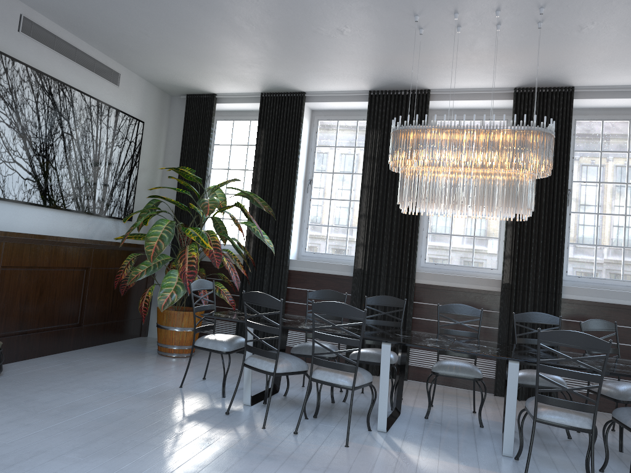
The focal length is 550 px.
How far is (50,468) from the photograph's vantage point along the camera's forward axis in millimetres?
2880

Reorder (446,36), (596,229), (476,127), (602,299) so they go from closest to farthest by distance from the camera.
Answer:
1. (476,127)
2. (446,36)
3. (602,299)
4. (596,229)

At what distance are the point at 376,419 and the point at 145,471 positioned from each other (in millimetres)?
2045

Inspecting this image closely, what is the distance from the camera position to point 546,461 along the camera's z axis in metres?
3.77

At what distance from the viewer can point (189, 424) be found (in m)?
3.82

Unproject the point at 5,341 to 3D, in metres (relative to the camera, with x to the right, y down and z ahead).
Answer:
(-2.86, 1.17, 5.04)

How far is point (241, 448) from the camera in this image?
11.4 feet

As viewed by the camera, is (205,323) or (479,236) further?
(205,323)

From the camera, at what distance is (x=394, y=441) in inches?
153

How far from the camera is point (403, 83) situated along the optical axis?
243 inches

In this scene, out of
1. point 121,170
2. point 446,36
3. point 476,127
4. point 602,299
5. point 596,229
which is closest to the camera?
point 476,127

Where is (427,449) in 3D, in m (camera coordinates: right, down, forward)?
(0.77, 1.63, 3.77)

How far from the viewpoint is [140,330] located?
7.21m

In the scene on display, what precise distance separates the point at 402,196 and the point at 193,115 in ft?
13.0

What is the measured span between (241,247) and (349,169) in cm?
170

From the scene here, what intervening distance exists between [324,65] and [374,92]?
90cm

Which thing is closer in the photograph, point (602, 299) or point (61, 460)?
point (61, 460)

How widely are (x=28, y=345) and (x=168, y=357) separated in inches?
55.9

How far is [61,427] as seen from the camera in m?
3.53

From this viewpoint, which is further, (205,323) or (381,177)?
(205,323)

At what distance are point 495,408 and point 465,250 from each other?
187 centimetres

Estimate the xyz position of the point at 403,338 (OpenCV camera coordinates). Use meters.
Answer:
(0.68, 0.95, 4.19)

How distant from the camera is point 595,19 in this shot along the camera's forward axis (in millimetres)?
4276
